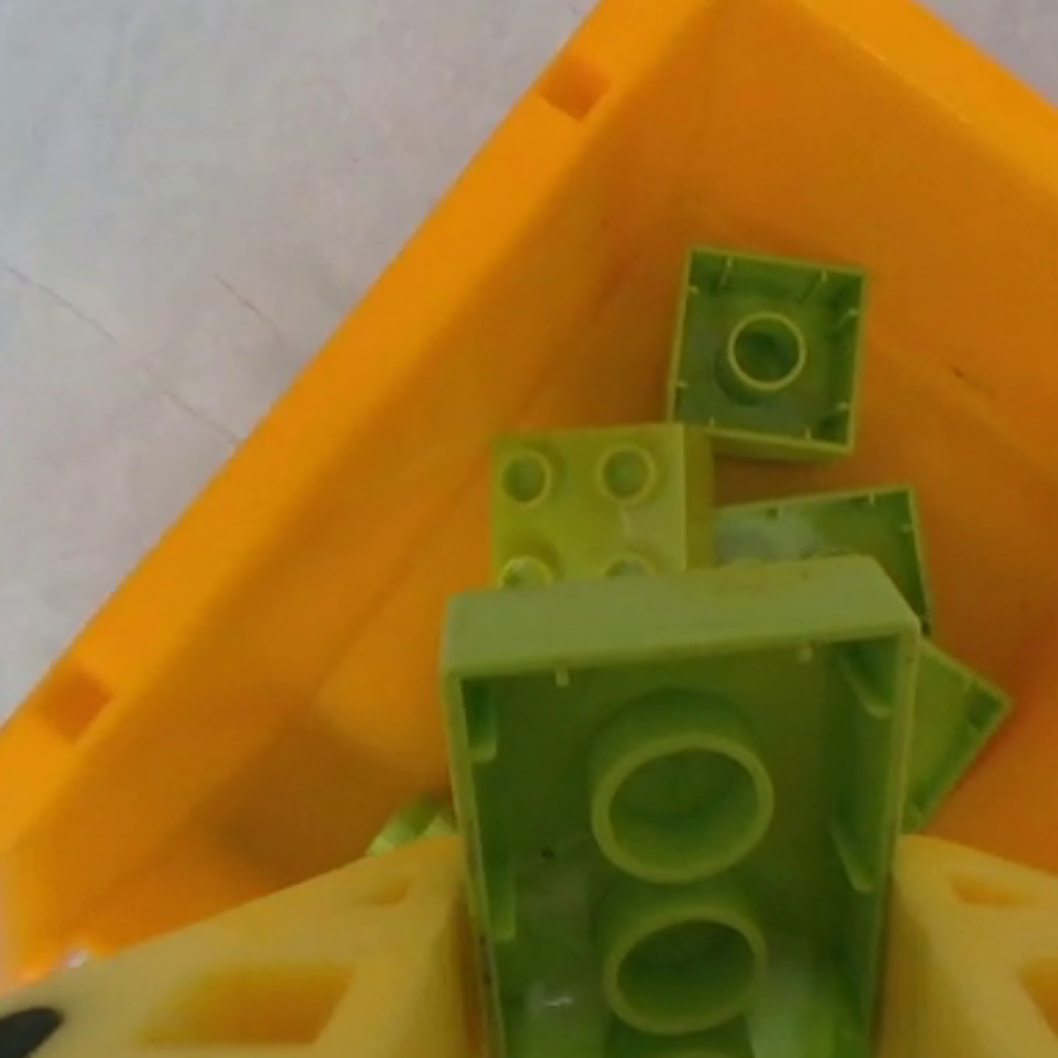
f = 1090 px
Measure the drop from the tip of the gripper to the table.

10.3cm

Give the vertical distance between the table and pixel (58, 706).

7.8cm

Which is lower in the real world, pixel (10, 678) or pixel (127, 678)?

Pixel (10, 678)

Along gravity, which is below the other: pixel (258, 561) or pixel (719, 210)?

Pixel (719, 210)

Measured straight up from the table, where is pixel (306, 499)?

7.7cm

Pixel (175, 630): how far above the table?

7.8cm

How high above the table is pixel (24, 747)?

7.8cm

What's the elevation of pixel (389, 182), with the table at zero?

0.0cm

